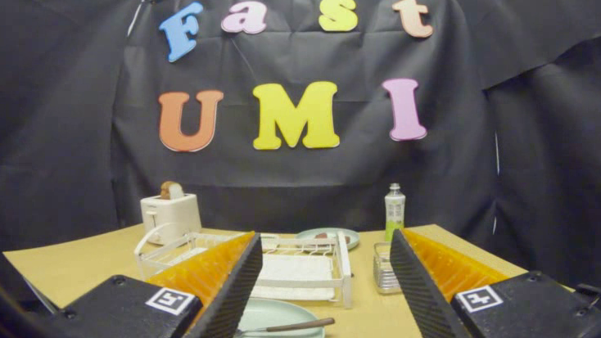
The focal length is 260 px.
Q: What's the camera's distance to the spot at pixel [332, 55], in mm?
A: 1068 mm
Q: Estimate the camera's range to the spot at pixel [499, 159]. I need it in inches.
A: 36.8 in
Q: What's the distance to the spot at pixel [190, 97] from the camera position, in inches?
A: 42.2 in
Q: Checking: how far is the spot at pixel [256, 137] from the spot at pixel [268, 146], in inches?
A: 2.7 in
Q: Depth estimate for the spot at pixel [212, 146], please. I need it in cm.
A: 107.1 cm
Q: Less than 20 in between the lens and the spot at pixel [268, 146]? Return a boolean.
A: False
